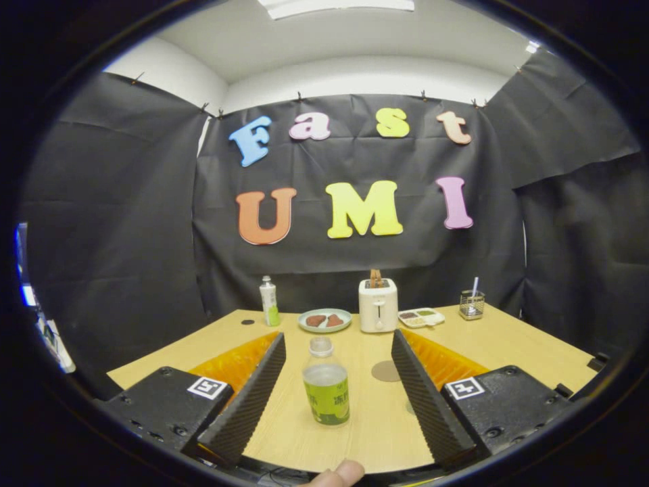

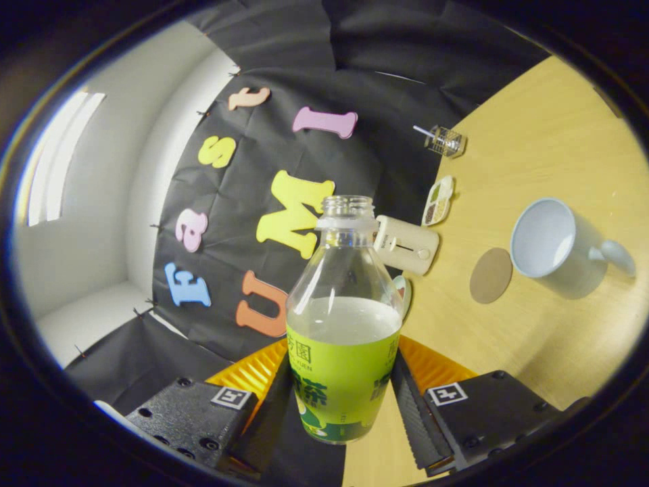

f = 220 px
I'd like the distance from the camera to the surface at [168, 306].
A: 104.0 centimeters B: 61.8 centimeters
A
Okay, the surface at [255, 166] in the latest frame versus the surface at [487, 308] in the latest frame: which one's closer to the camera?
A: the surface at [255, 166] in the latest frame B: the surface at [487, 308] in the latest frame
B
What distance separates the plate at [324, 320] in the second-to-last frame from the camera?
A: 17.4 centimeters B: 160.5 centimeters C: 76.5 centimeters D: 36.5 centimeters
C
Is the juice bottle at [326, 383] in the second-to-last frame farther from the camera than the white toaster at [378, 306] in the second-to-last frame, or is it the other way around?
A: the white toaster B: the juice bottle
A
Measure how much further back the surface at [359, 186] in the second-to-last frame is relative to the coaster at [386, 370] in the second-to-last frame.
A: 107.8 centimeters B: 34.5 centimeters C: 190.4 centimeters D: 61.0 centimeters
D
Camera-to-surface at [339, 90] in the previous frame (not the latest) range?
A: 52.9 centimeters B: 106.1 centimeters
B
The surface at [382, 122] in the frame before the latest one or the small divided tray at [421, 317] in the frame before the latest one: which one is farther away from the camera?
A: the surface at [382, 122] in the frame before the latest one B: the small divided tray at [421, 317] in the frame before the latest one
A
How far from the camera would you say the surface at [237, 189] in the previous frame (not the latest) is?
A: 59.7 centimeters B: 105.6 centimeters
B
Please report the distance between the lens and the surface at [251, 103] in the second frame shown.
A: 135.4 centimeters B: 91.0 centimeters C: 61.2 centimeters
B
